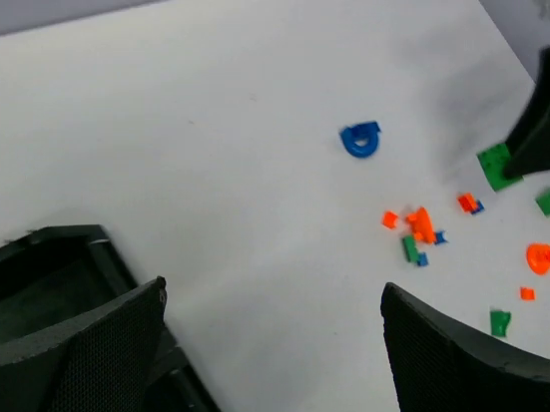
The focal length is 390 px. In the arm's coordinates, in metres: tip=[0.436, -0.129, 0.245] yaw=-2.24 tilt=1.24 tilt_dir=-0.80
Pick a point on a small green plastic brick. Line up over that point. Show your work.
Small green plastic brick: at (493, 159)
Going straight down, the gripper lands at: (190, 337)
Error right in the image ≈ 0.308 m
Error up in the image ≈ 0.205 m
Image right, in the arm's axes = (cos(yaw), sin(yaw)) = (cos(-2.24), sin(-2.24)) = (-0.620, -0.784)
Image up, in the arm's axes = (-sin(yaw), cos(yaw)) = (0.784, -0.620)
Move = error right · image right + error up · image up = 0.308 · (-0.620, -0.784) + 0.205 · (0.784, -0.620) = (-0.030, -0.369) m
Goal = tip + move = (0.436, -0.129) + (-0.030, -0.369) = (0.406, -0.498) m
Length of the move = √((-0.030)² + (-0.369)²) = 0.370 m
Lined up before the move (within 0.02 m)? 0.370 ≥ 0.02, so no
